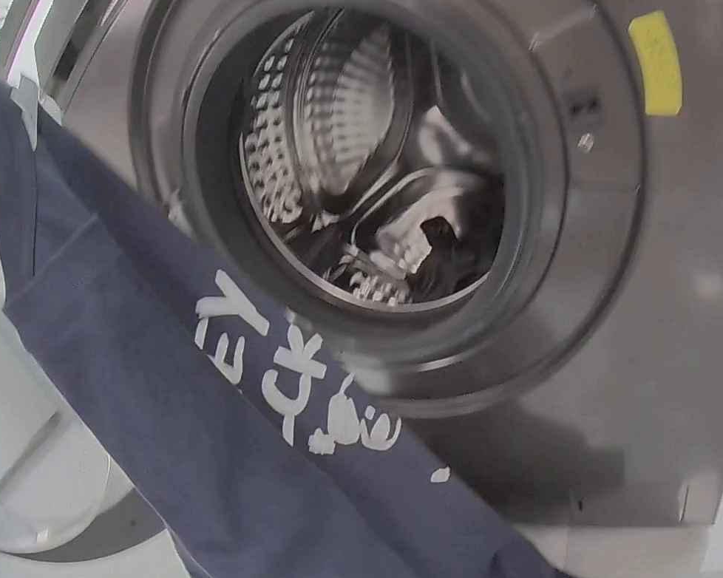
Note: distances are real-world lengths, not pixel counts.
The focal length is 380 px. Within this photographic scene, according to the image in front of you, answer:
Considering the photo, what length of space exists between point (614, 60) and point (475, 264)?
0.27 m

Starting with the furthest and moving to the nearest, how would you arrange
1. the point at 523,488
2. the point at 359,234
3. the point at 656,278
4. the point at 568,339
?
the point at 359,234 > the point at 523,488 > the point at 568,339 > the point at 656,278

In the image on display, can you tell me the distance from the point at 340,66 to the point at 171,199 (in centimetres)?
33.3

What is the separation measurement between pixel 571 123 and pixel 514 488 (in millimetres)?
372

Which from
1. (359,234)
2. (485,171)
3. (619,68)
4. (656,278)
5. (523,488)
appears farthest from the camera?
(359,234)

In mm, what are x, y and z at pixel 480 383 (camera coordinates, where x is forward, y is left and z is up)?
(329, -108, -83)

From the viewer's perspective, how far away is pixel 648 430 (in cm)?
25.9

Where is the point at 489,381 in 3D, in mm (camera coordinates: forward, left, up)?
(324, -114, -81)

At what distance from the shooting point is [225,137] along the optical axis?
1.268ft

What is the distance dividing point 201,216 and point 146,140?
0.10m

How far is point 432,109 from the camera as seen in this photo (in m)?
0.51

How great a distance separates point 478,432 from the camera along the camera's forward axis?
0.35 meters

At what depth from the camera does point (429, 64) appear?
1.603ft

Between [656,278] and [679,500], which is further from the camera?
[679,500]

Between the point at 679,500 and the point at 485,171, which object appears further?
the point at 485,171

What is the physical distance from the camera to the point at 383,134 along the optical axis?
0.56 m

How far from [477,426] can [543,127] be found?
273 mm

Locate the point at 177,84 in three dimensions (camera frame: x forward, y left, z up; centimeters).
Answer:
(33.3, 16.8, 18.9)

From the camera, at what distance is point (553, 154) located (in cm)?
22.0

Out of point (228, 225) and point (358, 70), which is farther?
point (358, 70)

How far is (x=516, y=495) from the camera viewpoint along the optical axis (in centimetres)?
37.9

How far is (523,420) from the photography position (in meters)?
0.32

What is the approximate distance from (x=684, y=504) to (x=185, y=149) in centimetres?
62.0
